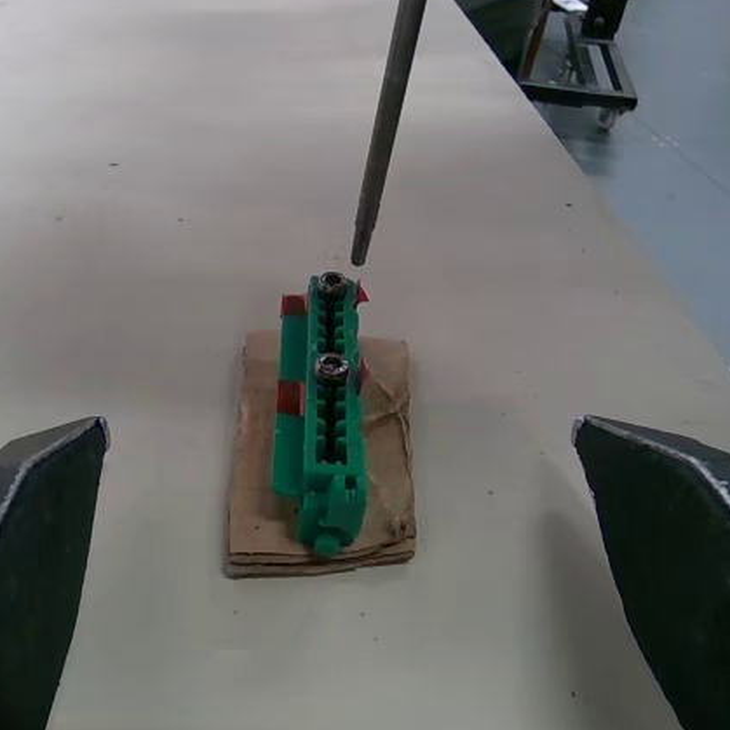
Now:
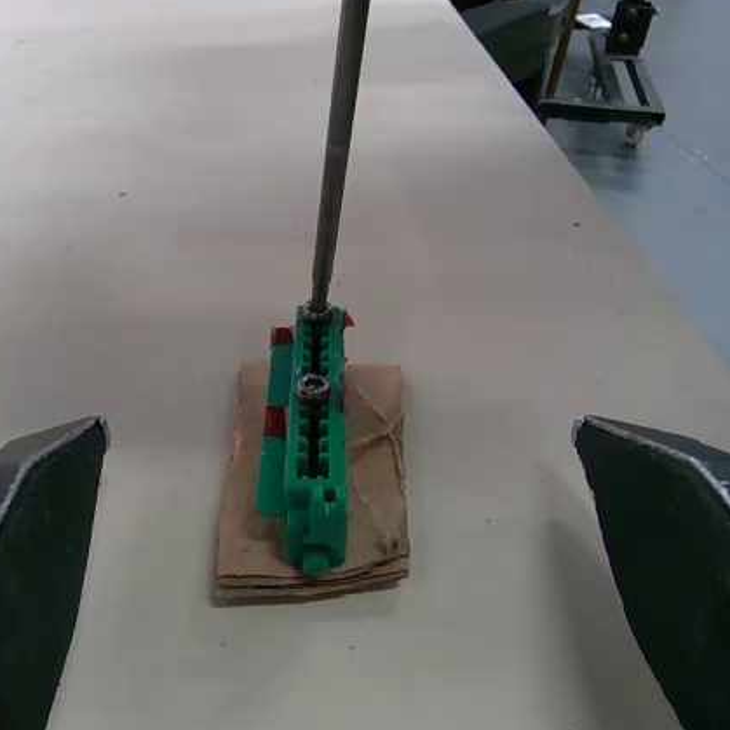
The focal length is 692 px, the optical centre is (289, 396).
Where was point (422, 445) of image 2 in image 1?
[425, 424]
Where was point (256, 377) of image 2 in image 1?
[264, 348]
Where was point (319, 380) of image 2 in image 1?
[337, 360]
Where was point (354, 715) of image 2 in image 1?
[366, 686]
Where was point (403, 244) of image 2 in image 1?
[401, 224]
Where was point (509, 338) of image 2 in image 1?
[507, 321]
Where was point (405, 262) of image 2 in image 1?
[403, 241]
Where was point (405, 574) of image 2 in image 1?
[410, 554]
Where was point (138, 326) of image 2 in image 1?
[138, 299]
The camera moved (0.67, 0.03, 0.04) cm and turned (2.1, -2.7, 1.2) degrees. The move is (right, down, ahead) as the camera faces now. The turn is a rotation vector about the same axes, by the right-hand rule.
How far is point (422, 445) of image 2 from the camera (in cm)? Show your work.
Match in image 1: (425, 424)
Lens distortion: small
Corrected for the turn = (425, 424) rotated by (-2.1, 2.7, -1.2) degrees = (460, 447)
Shift in x = 460 - 422 = 38 px
Pixels from centre = 460 - 289 = 171 px
Depth = (focal length · move right - pixels from centre · move ahead) / shift = (692 · 0.67 - 171 · 0.04) / 38 = (463.64 - 6.84) / 38 = 456.8 / 38 = 12.0 cm
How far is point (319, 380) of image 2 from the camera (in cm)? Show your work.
Match in image 1: (337, 360)
Lens distortion: small
Corrected for the turn = (337, 360) rotated by (-2.1, 2.7, -1.2) degrees = (369, 384)
Shift in x = 369 - 319 = 50 px
Pixels from centre = 369 - 289 = 80 px
Depth = (focal length · move right - pixels from centre · move ahead) / shift = (692 · 0.67 - 80 · 0.04) / 50 = (463.64 - 3.2) / 50 = 460.44 / 50 = 9.2 cm
